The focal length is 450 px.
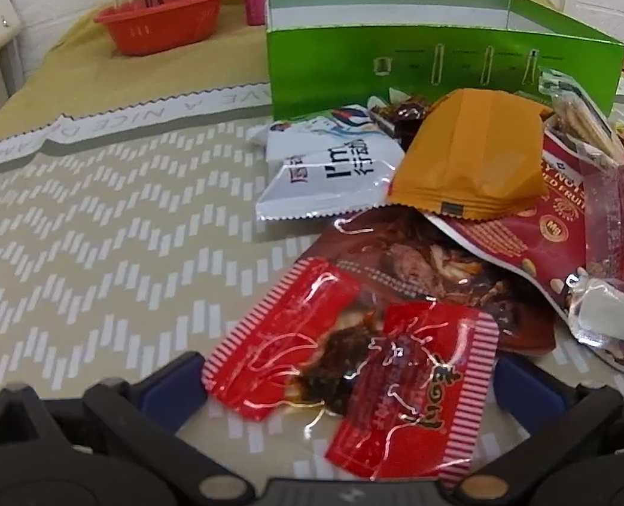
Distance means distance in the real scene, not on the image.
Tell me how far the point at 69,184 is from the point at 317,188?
0.592ft

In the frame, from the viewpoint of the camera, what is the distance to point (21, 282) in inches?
7.88

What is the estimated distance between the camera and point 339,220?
201mm

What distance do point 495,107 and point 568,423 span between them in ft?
0.529

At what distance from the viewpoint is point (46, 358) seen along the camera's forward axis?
165 mm

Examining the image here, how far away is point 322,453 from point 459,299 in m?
0.077

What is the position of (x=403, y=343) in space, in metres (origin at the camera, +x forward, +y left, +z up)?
(0.133, -0.028, -0.028)

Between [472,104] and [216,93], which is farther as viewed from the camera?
[216,93]

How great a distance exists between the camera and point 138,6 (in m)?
0.482

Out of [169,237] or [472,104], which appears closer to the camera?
[472,104]

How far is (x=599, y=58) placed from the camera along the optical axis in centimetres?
26.8

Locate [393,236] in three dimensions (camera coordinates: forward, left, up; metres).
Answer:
(0.192, -0.035, 0.007)

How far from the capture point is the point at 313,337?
15.1 cm

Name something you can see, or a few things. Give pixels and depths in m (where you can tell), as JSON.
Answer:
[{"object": "dark red nut bag", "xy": [540, 223], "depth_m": 0.176}, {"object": "red clear-window packet", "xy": [361, 373]}, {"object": "tabletop", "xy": [61, 235], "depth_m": 0.226}]

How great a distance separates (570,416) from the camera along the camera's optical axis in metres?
0.074

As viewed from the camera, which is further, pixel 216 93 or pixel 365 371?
pixel 216 93

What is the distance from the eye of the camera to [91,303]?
187 mm

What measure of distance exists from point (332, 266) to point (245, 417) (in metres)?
0.067
